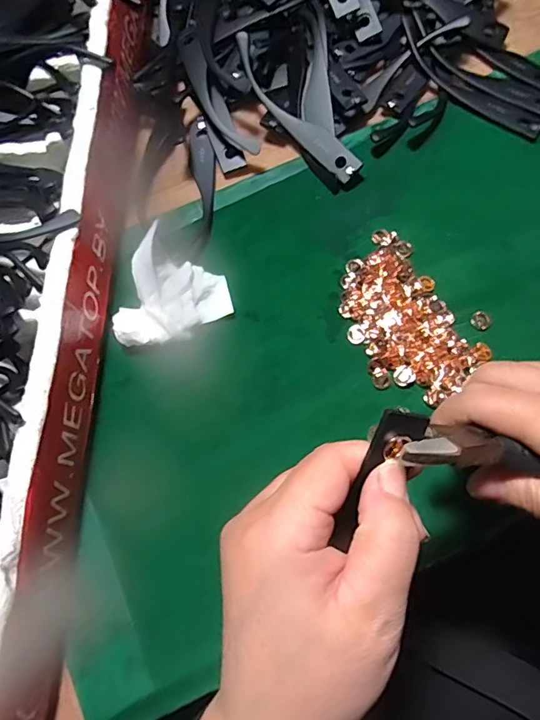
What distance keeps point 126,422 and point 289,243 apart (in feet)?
0.553

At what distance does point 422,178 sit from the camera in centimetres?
36.1

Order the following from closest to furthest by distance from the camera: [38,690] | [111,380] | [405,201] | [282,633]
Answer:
[282,633] < [38,690] < [111,380] < [405,201]

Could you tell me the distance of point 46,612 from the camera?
258 millimetres

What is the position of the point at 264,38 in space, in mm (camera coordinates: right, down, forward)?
(-4, -256, 386)

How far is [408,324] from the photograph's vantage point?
317 mm

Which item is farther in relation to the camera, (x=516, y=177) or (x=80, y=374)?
(x=516, y=177)

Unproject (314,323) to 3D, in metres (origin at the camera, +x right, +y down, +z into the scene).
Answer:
(0.030, -0.025, 0.328)

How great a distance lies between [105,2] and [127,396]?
0.278 metres

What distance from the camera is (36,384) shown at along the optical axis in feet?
0.853

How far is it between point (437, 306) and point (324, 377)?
3.51 inches

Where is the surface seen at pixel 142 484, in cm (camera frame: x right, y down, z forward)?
(-8.0, 7.8, 30.3)

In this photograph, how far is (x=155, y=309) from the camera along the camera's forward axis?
12.77 inches

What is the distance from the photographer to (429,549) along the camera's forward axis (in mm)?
381

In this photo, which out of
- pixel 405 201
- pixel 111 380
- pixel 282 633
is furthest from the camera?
pixel 405 201

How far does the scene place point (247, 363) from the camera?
32.2 centimetres

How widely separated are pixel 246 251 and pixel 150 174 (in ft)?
0.345

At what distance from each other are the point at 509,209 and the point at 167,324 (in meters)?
0.255

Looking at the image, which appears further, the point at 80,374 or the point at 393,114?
the point at 393,114

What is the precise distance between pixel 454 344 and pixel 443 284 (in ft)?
0.152

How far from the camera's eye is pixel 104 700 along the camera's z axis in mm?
264

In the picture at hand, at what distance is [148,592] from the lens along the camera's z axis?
0.283 m

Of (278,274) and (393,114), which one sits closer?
(278,274)
